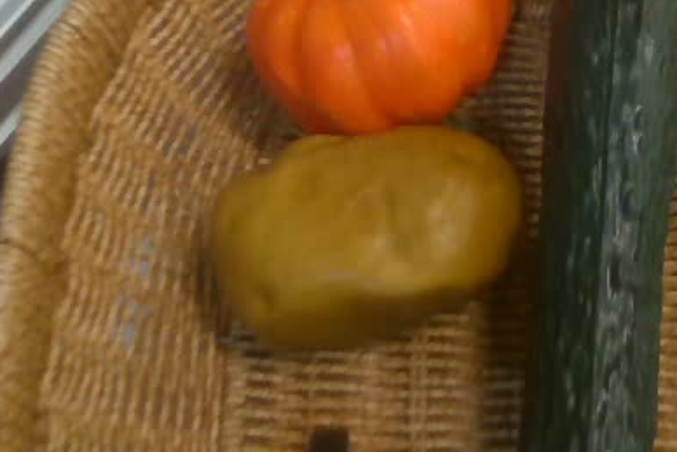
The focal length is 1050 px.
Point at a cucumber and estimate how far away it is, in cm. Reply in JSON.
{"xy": [623, 14], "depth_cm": 24.4}
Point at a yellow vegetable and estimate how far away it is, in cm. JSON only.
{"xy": [360, 236], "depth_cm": 28.8}
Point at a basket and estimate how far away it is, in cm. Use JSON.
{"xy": [128, 407], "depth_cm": 30.2}
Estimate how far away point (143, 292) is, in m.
0.319
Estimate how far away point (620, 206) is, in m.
0.241
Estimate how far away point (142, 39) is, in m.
0.332
